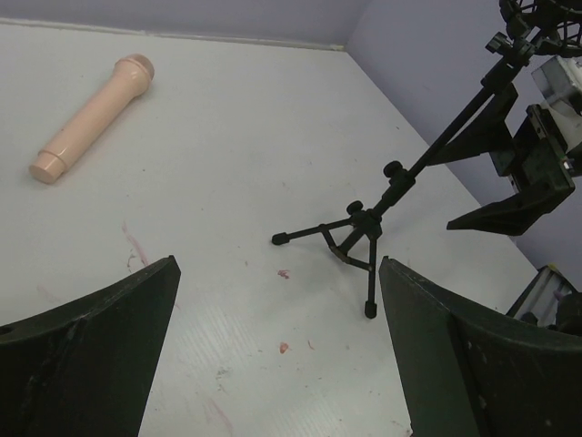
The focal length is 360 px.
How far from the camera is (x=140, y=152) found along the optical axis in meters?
0.453

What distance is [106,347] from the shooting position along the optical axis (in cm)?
9.4

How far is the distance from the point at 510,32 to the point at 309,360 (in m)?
0.380

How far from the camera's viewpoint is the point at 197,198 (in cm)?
45.4

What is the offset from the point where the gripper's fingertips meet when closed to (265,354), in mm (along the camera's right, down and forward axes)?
(-24, 122, 230)

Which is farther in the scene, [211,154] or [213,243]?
[211,154]

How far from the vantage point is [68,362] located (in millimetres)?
78

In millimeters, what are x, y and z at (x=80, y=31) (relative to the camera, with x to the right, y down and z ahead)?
(-320, -287, 529)

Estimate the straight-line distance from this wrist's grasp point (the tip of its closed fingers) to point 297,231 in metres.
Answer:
0.321

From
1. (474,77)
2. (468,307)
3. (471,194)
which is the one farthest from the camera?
(471,194)

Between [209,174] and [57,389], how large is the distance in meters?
0.428

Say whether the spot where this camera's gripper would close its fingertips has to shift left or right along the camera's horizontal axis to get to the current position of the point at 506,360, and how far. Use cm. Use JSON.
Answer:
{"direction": "right", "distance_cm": 4.4}

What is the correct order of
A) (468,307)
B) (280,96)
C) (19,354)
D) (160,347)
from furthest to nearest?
(280,96)
(160,347)
(468,307)
(19,354)

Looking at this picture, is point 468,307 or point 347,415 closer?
point 468,307

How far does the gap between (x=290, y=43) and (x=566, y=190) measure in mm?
688

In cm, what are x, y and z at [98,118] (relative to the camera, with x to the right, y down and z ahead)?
(-23.0, -12.3, 41.8)

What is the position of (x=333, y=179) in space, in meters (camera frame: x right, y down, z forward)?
(0.067, -0.073, 0.603)

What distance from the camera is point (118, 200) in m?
0.402

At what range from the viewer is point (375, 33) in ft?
2.968

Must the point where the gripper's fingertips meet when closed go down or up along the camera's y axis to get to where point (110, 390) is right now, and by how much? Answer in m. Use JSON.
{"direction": "down", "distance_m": 0.027}

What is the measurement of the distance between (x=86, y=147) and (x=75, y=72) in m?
0.152

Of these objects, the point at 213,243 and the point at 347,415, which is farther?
the point at 213,243

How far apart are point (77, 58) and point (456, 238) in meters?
0.689

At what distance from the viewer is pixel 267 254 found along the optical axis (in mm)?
455

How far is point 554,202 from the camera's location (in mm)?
333

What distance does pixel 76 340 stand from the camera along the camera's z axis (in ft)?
0.266

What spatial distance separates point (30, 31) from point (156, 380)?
0.498 metres
